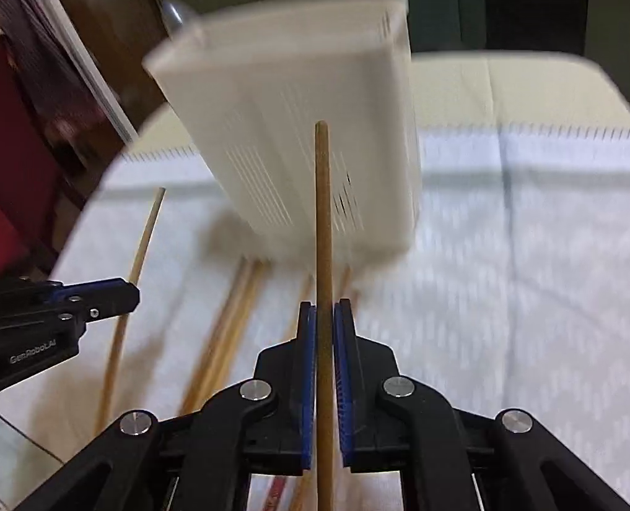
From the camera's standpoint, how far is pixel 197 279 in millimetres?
295

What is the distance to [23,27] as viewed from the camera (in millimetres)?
745

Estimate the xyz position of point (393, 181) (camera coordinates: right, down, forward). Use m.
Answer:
(0.043, -0.040, 0.202)

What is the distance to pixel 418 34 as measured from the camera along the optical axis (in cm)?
152.7

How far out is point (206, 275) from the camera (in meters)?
0.296

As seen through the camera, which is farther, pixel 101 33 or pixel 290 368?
pixel 101 33

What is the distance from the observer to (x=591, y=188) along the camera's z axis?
0.242 metres

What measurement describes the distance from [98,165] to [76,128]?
0.886m

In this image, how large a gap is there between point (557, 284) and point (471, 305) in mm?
62

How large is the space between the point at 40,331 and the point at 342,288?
0.185 m

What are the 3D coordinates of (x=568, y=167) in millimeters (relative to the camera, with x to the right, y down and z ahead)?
(210, -69, 259)

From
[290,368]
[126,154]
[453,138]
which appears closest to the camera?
[290,368]

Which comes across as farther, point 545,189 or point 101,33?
point 101,33

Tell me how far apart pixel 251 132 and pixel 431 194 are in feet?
0.493

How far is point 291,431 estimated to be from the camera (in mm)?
73

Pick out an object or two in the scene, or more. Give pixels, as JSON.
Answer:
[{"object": "darker chopstick", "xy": [323, 217]}]

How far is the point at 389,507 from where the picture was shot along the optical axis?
171mm

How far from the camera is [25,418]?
0.829 feet
